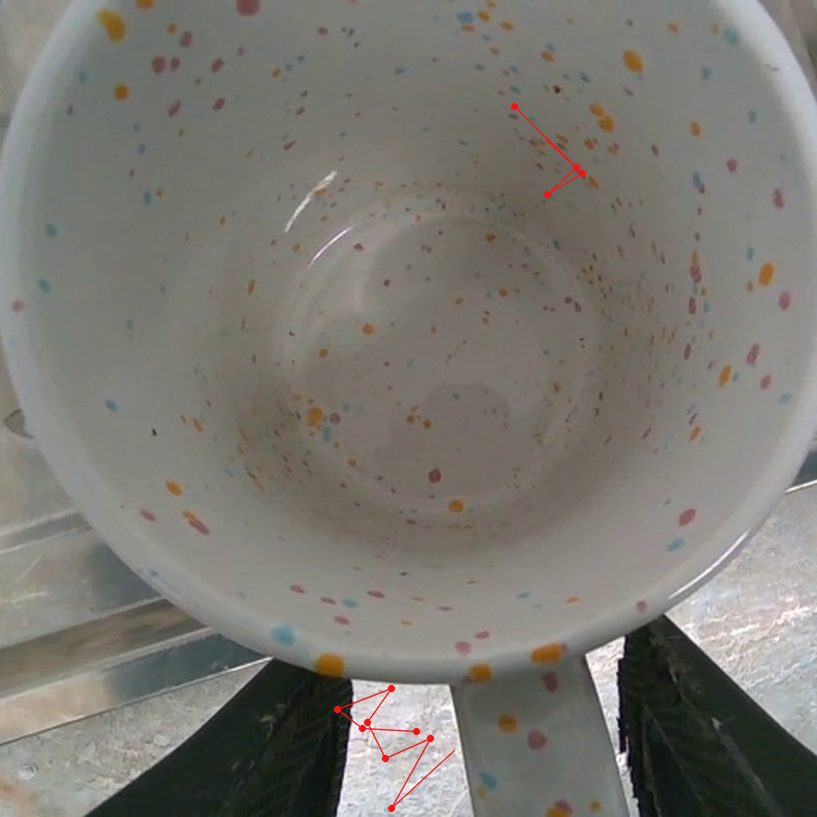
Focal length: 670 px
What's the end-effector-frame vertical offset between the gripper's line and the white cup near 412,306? 2.5cm up.
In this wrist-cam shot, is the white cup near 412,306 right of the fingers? Nope.
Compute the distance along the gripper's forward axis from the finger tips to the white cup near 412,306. 7.5cm.
